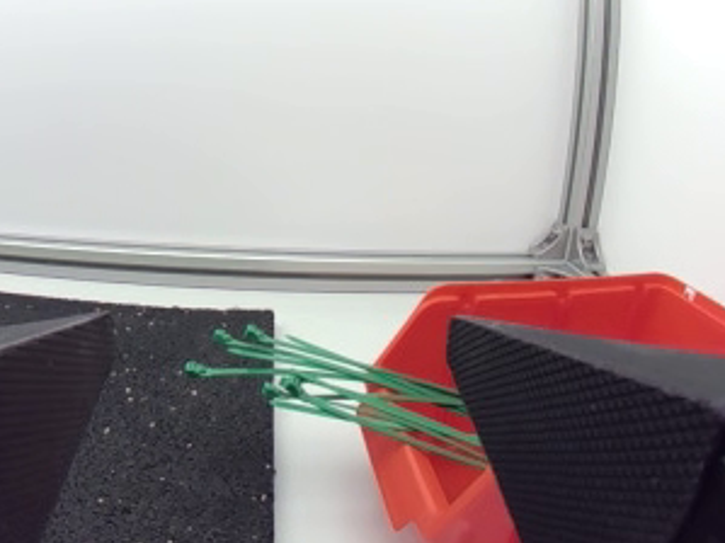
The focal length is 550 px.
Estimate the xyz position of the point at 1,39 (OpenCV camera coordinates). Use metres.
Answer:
(-0.418, -0.260, 0.499)

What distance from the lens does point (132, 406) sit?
1.187ft

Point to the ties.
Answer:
(323,384)

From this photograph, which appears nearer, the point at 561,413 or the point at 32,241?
the point at 561,413

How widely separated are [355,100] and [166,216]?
257 millimetres

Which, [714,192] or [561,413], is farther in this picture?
[714,192]

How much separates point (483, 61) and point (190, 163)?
0.360 meters

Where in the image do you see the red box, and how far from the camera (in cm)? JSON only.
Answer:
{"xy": [413, 466], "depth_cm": 26.1}

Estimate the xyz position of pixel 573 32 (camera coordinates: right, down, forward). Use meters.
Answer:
(0.269, -0.280, 0.599)

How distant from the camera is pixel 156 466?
31.0 cm

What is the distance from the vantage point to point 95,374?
0.094 m

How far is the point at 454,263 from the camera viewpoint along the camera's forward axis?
0.643 m

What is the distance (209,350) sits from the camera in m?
0.451

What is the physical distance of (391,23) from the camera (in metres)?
0.567

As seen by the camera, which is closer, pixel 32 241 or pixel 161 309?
pixel 161 309

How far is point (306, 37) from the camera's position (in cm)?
56.0

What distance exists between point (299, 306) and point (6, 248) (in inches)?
13.97

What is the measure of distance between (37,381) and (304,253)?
1.842 ft

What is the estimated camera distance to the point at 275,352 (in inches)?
12.61
